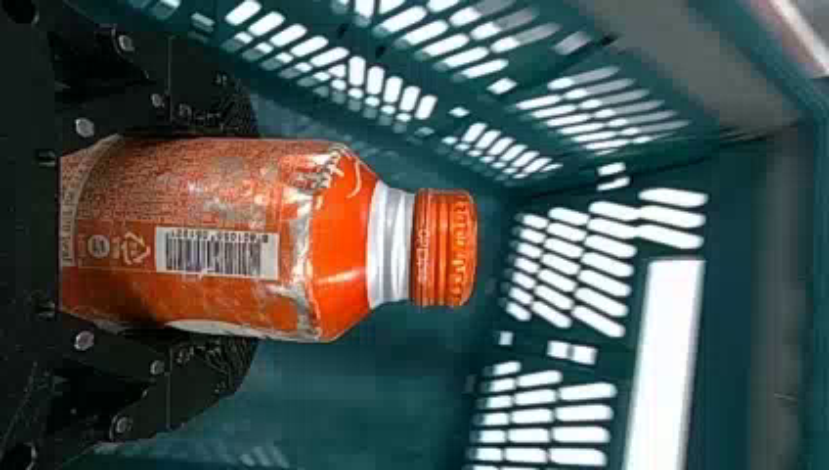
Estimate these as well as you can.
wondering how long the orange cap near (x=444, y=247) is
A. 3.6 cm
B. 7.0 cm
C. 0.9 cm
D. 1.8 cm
A
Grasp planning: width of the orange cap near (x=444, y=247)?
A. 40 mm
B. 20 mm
B
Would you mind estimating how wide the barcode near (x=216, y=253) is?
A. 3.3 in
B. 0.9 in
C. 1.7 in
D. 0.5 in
D
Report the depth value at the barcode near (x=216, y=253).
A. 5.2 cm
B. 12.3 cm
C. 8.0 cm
B
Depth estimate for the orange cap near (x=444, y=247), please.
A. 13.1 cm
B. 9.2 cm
A
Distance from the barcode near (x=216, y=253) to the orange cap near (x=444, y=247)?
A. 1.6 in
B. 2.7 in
B
